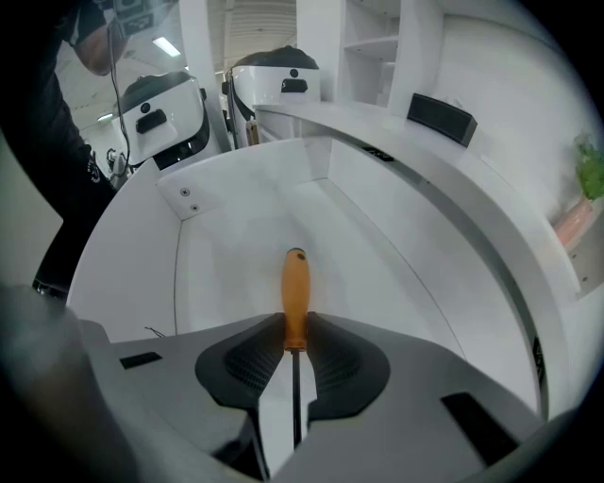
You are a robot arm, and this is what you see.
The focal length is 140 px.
**Question:** what is distance of the point at x=259, y=299 to the camera
Roughly is fine.
**Answer:** 138 millimeters

**Question:** From where this photo was taken, how far away is the point at x=420, y=268? Roughly is fine.
**Answer:** 133 millimeters

**Question:** Does the point at x=417, y=170 sit beyond the 54 millimeters mark from the camera? Return a boolean.
**Answer:** True

